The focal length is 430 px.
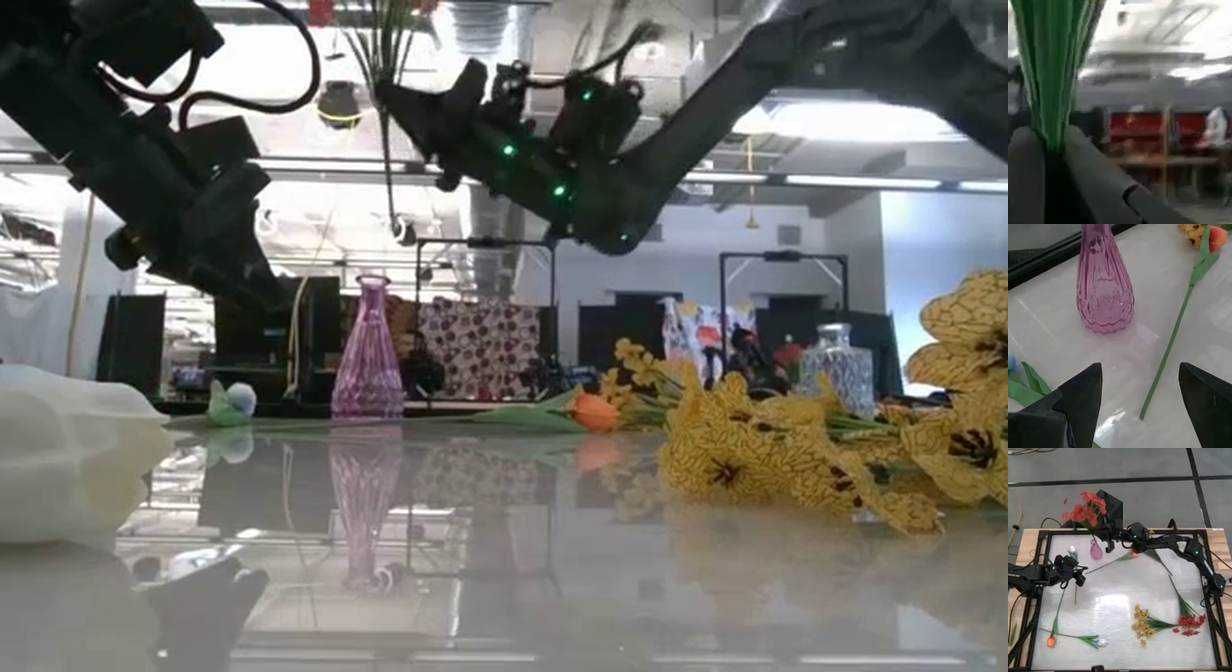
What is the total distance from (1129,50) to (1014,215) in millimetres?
4326

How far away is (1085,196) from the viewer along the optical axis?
7.3 centimetres

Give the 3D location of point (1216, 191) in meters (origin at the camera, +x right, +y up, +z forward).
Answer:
(0.862, -0.737, 4.489)

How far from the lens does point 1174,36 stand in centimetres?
438.3

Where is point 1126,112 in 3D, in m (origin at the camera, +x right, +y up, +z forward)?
(0.036, -0.003, 4.374)

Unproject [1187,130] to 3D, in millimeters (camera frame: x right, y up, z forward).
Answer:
(618, -167, 4536)

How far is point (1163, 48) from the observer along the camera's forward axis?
4.42 metres

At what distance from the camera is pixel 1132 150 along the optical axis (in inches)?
171.30

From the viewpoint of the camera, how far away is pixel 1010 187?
0.07 metres

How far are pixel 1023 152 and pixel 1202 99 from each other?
457.8 centimetres

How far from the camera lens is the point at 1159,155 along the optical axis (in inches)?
173.50

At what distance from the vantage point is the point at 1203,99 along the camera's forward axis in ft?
15.08

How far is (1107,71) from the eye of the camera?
434.3 centimetres

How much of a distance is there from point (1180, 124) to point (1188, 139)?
0.521 feet

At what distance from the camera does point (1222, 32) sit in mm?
4458
